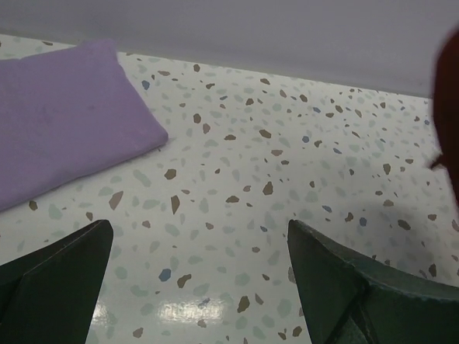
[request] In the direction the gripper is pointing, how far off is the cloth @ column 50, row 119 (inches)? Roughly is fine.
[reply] 9
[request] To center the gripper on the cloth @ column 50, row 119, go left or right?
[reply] left
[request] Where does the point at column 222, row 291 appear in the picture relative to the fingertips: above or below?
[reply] below
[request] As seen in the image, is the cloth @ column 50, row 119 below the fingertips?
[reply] no
